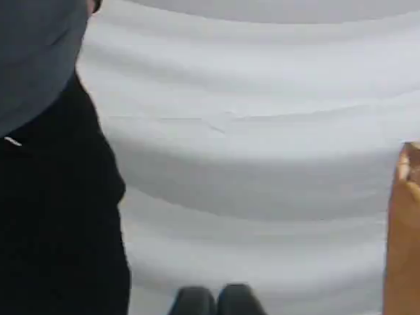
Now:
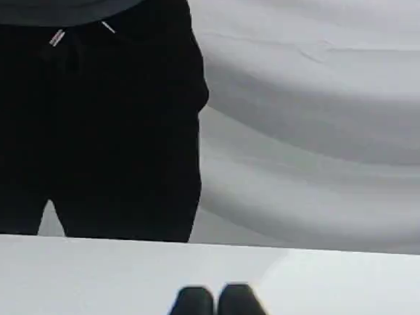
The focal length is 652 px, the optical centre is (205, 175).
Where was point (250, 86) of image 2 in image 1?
[163, 162]
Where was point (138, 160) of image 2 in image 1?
[58, 264]
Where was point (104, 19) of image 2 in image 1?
[7, 134]
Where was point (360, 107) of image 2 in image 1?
[270, 169]
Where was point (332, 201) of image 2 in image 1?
[256, 261]
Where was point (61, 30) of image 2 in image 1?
out of view
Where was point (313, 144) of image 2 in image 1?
[230, 210]
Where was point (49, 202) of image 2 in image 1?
out of view
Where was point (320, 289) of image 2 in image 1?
out of view
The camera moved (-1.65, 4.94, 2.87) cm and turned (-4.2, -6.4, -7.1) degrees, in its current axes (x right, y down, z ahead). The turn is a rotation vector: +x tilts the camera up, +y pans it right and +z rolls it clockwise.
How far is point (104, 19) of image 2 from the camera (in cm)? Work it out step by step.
Match in image 1: (7, 134)
Lens distortion: small
Without the rotation = (7, 134) rotated by (4.2, 6.4, 7.1) degrees = (92, 68)
Disparity in y = 68 − 19 = 49 px
Pixels from centre = 68 − 175 = -107 px
Depth = (focal length × move down − pixels from centre × move ahead) / disparity = (652 × 4.94 − (-107) × 2.87) / 49 = (3220.88 − (-307.09)) / 49 = 3527.97 / 49 = 72.0 cm
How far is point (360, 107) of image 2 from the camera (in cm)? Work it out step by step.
Match in image 1: (270, 169)
Lens distortion: small
Without the rotation = (270, 169) rotated by (4.2, 6.4, 7.1) degrees = (348, 133)
Disparity in y = 133 − 107 = 26 px
Pixels from centre = 133 − 175 = -42 px
Depth = (focal length × move down − pixels from centre × move ahead) / disparity = (652 × 4.94 − (-42) × 2.87) / 26 = (3220.88 − (-120.54)) / 26 = 3341.42 / 26 = 128.5 cm
